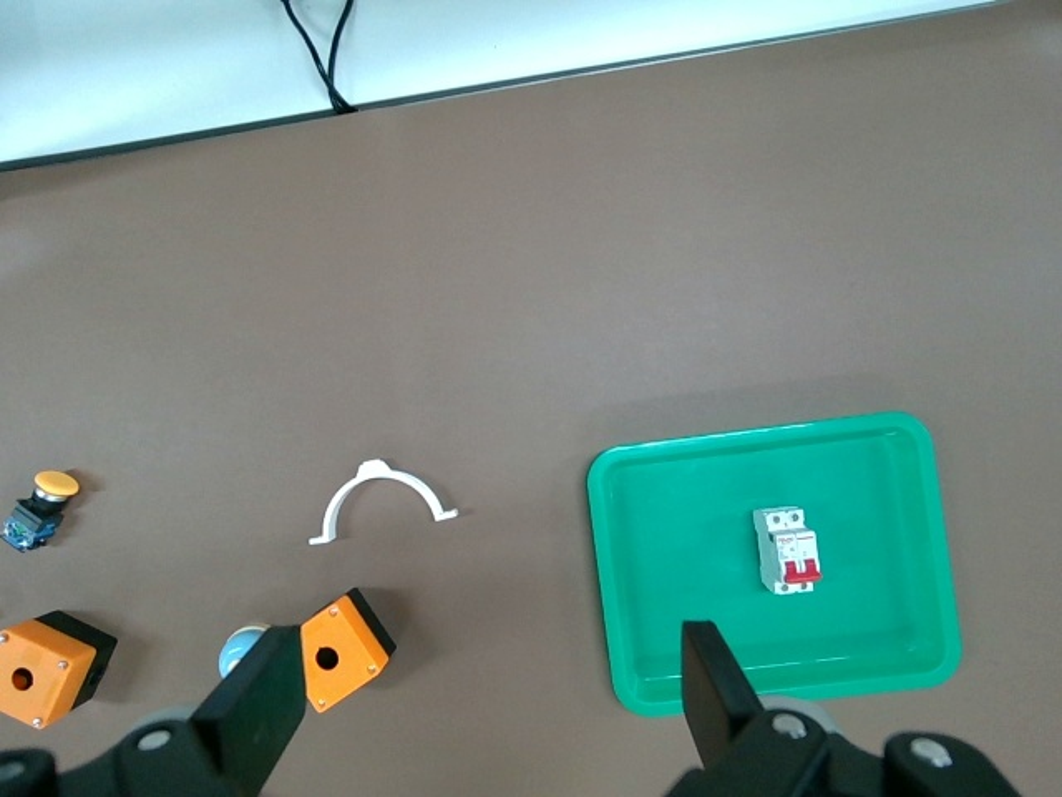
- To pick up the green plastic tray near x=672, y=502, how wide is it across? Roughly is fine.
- roughly 329 mm
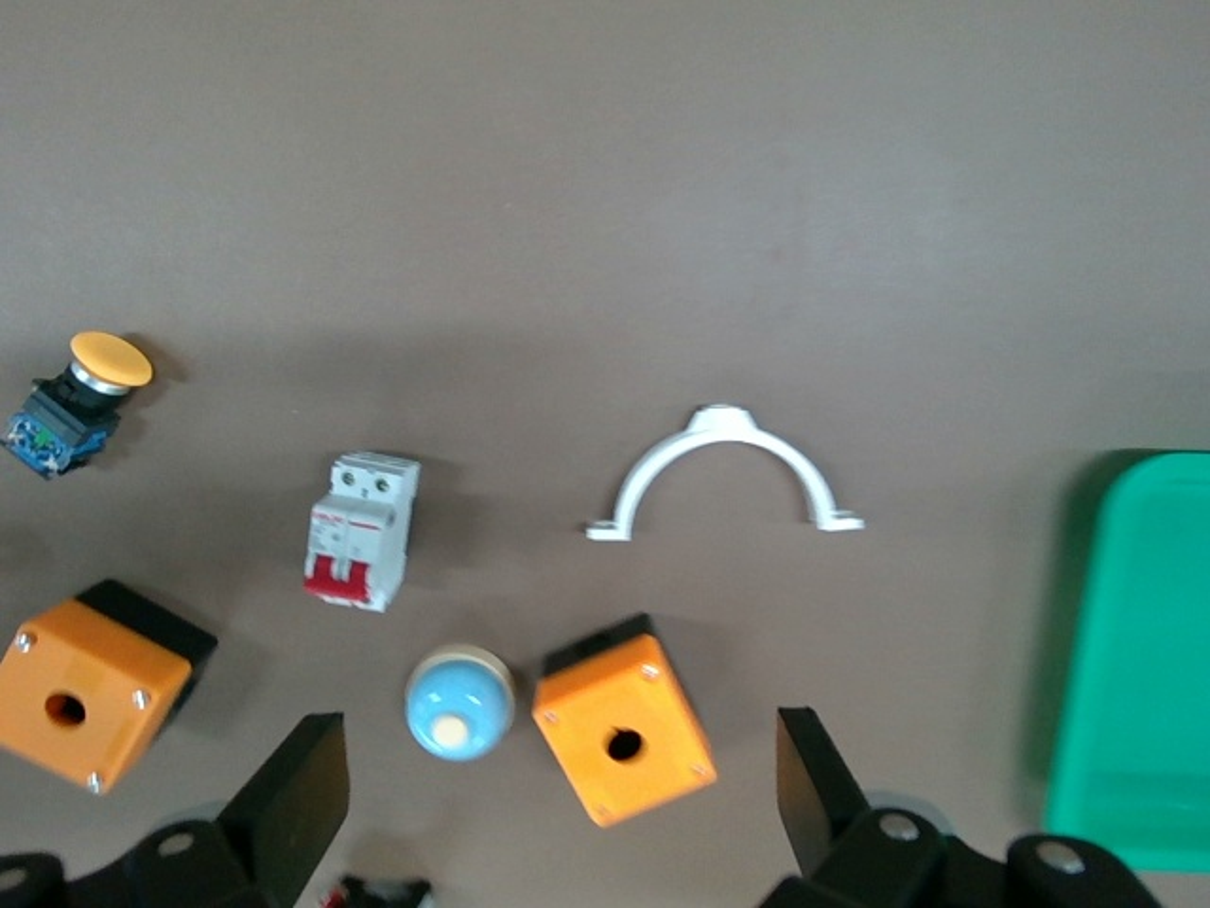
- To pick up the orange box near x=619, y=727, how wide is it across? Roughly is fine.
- roughly 76 mm
